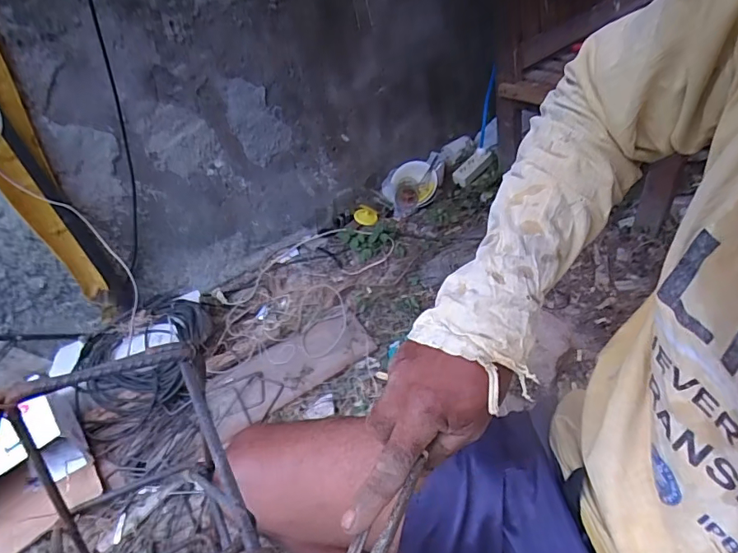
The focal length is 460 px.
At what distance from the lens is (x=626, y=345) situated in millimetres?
395

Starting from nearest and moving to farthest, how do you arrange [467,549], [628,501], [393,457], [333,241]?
1. [393,457]
2. [628,501]
3. [467,549]
4. [333,241]

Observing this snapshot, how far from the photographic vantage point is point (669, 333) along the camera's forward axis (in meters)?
0.263

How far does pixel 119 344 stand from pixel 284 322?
40.1 centimetres

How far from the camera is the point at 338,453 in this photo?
1.500 feet

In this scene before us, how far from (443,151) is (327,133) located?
479 mm

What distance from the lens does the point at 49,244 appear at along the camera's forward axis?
1.092m

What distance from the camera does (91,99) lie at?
1020 mm

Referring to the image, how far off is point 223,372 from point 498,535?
32.54 inches

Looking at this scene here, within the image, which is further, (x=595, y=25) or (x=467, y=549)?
(x=595, y=25)

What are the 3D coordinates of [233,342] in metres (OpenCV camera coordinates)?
(-0.341, 0.166, 1.165)

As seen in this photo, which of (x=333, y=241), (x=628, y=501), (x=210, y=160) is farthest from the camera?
(x=333, y=241)

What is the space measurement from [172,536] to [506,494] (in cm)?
73.3

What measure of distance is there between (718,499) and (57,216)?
123.1 centimetres

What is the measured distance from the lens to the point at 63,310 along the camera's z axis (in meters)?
1.181

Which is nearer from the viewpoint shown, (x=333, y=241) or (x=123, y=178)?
(x=123, y=178)

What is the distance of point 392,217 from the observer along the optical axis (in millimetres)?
1473

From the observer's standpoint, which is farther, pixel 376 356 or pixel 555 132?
pixel 376 356

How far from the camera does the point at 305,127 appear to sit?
1.362 meters

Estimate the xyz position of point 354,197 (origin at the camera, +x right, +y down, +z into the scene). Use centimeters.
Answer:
(-4.8, -26.2, 153.7)

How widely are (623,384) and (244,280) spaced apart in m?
1.203

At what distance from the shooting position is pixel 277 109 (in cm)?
128.9

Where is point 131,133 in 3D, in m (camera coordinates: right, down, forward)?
(-0.566, -0.340, 1.095)
